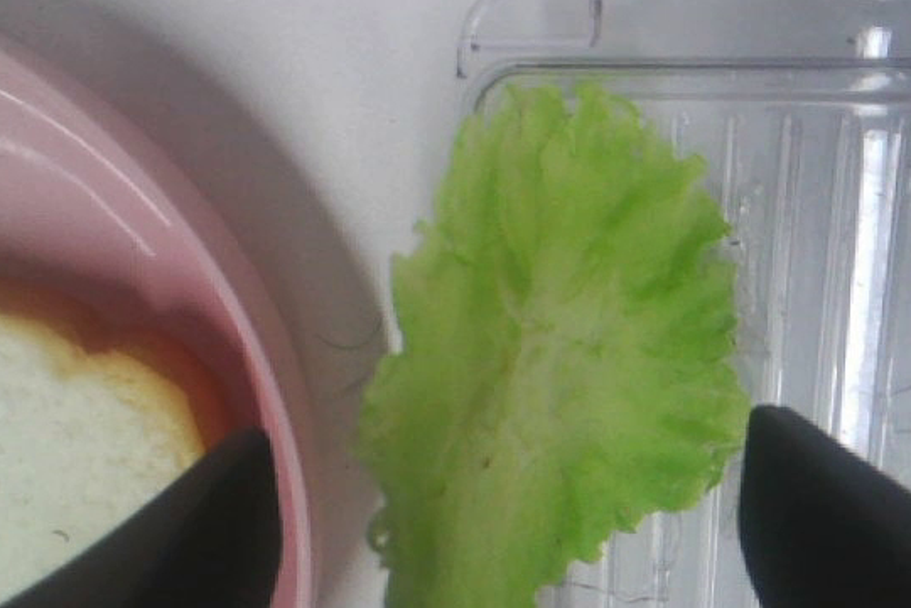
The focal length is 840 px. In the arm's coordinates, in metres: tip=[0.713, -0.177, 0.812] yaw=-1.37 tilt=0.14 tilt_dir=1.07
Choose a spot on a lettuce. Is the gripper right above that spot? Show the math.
Lettuce: pixel (559, 399)
Where the gripper would land: (504, 425)
Gap right in the image ≈ 0.009 m
Gap up in the image ≈ -0.010 m (measured parallel to the ground, though from here the point appears above the landing spot)
Image right, in the arm's axes = (cos(yaw), sin(yaw)) = (cos(-1.37), sin(-1.37)) = (0.199, -0.980)
Image up, in the arm's axes = (-sin(yaw), cos(yaw)) = (0.980, 0.199)
Move = gap right × image right + gap up × image up = 0.009 × (0.199, -0.980) + (-0.010) × (0.980, 0.199) = (-0.008, -0.011) m
Target = tip + move = (0.713, -0.177) + (-0.008, -0.011) = (0.705, -0.188) m
Distance to move = √((-0.008)² + (-0.011)²) = 0.014 m
Lined up (within 0.02 m)? 0.014 < 0.02, so yes
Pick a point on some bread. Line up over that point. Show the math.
Bread: pixel (80, 416)
Where the gripper would land: (504, 425)
Gap right in the image ≈ -0.087 m
Gap up in the image ≈ -0.015 m
Image right, in the arm's axes = (cos(yaw), sin(yaw)) = (cos(-1.37), sin(-1.37)) = (0.199, -0.980)
Image up, in the arm's axes = (-sin(yaw), cos(yaw)) = (0.980, 0.199)
Move = gap right × image right + gap up × image up = -0.087 × (0.199, -0.980) + (-0.015) × (0.980, 0.199) = (-0.032, 0.082) m
Target = tip + move = (0.713, -0.177) + (-0.032, 0.082) = (0.681, -0.095) m
Distance to move = √((-0.032)² + 0.082²) = 0.088 m
Lined up before moving (within 0.02 m)? 0.088 ≥ 0.02, so no
